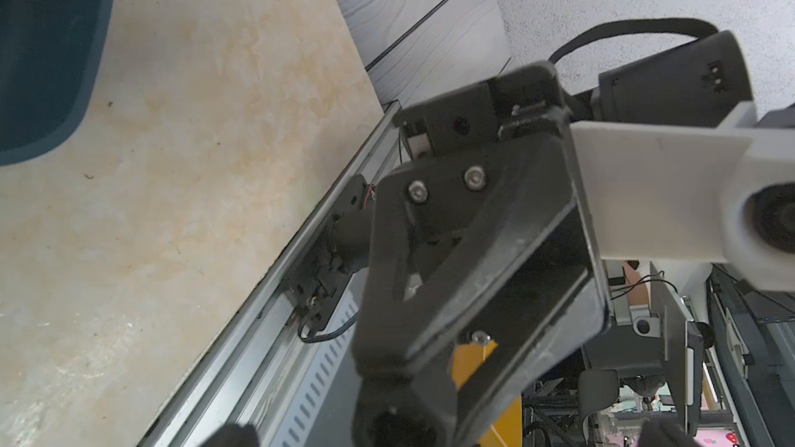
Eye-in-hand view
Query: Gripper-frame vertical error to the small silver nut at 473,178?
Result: 3.6 cm up
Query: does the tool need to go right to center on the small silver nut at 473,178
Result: Yes
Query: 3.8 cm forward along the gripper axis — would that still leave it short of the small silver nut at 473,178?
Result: Yes
